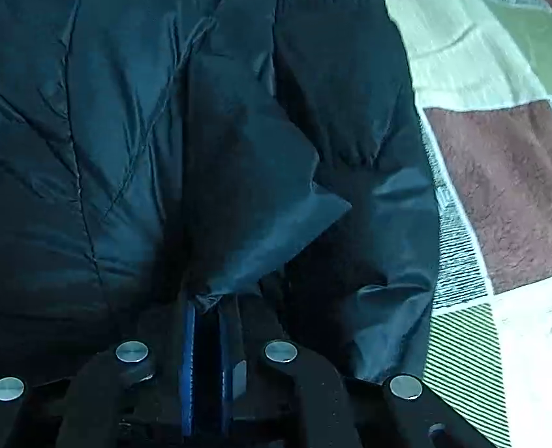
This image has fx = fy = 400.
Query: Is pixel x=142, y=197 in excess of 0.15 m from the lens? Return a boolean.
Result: false
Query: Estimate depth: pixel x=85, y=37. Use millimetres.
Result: 105 mm
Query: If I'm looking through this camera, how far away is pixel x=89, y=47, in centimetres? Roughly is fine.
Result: 11 cm
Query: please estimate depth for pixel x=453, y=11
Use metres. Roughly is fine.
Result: 0.24 m
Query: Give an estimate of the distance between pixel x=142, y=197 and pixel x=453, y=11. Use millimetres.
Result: 256 mm
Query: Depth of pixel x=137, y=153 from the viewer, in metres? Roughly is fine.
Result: 0.11 m
